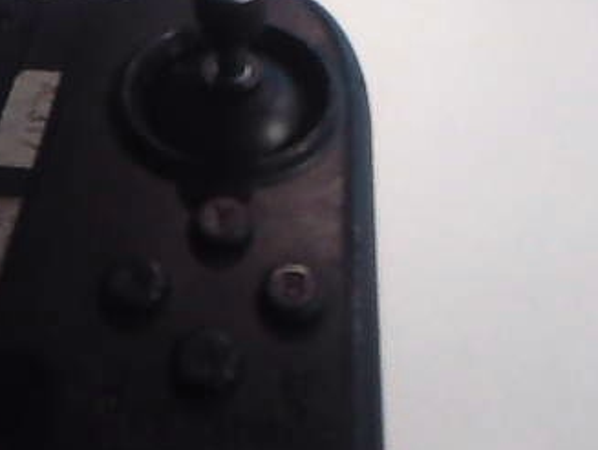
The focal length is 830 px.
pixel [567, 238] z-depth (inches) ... 6.1
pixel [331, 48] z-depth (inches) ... 4.6
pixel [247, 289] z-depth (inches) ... 3.7
